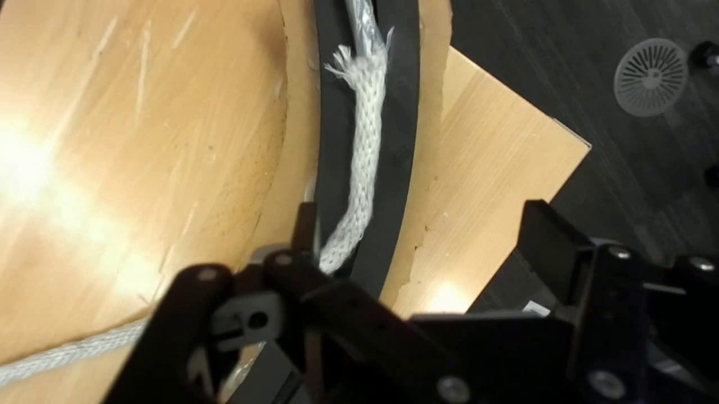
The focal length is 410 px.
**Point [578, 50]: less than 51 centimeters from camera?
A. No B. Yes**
A

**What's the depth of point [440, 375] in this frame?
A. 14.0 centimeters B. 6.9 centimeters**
B

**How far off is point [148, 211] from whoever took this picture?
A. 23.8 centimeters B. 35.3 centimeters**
B

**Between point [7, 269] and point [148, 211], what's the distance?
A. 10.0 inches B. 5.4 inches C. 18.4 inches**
B

